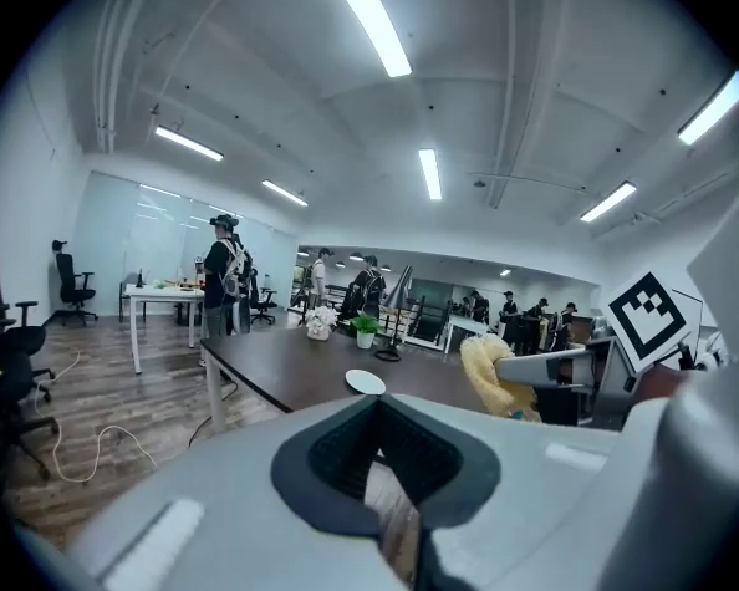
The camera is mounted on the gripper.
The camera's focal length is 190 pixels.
Tell me the distance from the camera to the plate located at (363, 381).
[A] 2.88 m
[B] 6.15 m
[C] 0.63 m
[D] 1.35 m
C
Tell me the distance from the camera to the spot at (300, 256).
[A] 20.14 m
[B] 5.55 m
[C] 10.58 m
[D] 38.34 m
B
Tell me the distance from the camera to the spot at (315, 132).
[A] 2.68 m
[B] 1.51 m
A
Tell me the distance from the camera to the spot at (528, 320).
[A] 1.48 m
[B] 2.81 m
[C] 0.78 m
B
